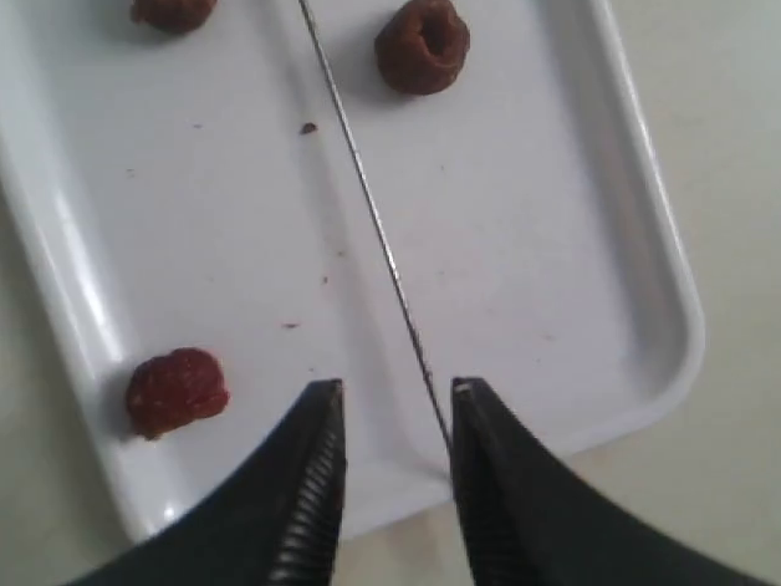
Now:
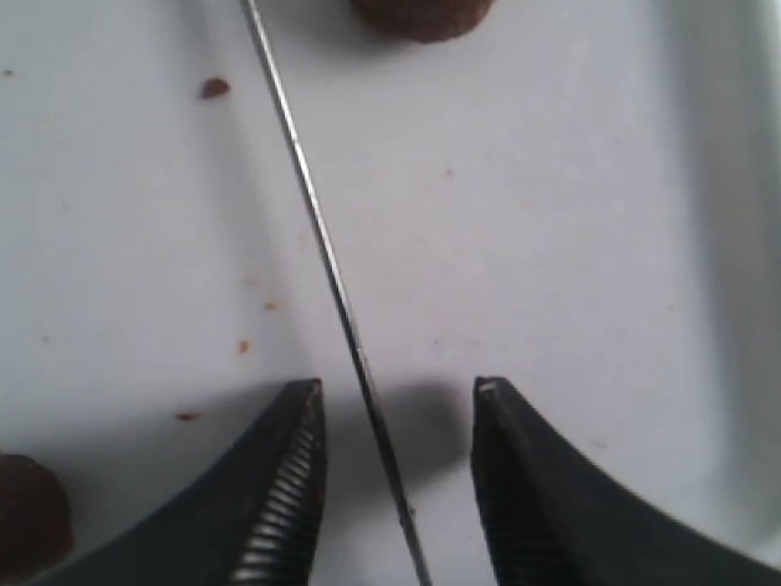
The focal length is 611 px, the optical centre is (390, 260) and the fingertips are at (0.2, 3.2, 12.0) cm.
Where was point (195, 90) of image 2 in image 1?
[296, 129]
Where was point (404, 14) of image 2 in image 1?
[411, 81]
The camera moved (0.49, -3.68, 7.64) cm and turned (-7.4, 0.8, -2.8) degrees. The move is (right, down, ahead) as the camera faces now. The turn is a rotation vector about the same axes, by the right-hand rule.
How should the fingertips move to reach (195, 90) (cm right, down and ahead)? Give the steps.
In image 1: (296, 129)
Lens distortion: small
Without the rotation = (296, 129) rotated by (7.4, -0.8, 2.8) degrees = (292, 38)
Disparity in x = 292 - 195 = 97 px
Pixels from centre = 292 - 390 = -98 px
Depth = (focal length · move right - pixels from centre · move ahead) / disparity = (611 · 0.49 - (-98) · 7.64) / 97 = (299.39 - (-748.72)) / 97 = 1048.11 / 97 = 10.8 cm
Right of the camera = (x - centre x) · depth / focal length = (195 - 390) · 10.8 / 611 = -3.4 cm
Down from the camera = (y - centre y) · depth / focal length = (90 - 260) · 10.8 / 611 = -3.0 cm
From the fingertips = (right, down, depth) - fingertips = (-3.4, -3.0, 10.8) - (0.2, 3.2, 12.0) = (-3.6, -6.2, -1.2) cm
Between the fingers? no
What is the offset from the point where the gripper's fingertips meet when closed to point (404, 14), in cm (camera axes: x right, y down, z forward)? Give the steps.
In image 1: (411, 81)
Lens distortion: small
Without the rotation = (411, 81) rotated by (7.4, -0.8, 2.8) degrees = (414, -7)
Disparity in y = -7 - 14 = -21 px
Pixels from centre = -7 - 260 = -267 px
Depth = (focal length · move down - pixels from centre · move ahead) / disparity = (611 · (-3.68) - (-267) · 7.64) / (-21) = (-2248.48 - (-2039.88)) / (-21) = -208.6 / (-21) = 9.9 cm
Right of the camera = (x - centre x) · depth / focal length = (404 - 390) · 9.9 / 611 = 0.2 cm
Down from the camera = (y - centre y) · depth / focal length = (14 - 260) · 9.9 / 611 = -4.0 cm
From the fingertips = (right, down, depth) - fingertips = (0.2, -4.0, 9.9) - (0.2, 3.2, 12.0) = (0.0, -7.2, -2.1) cm
Between the fingers? no
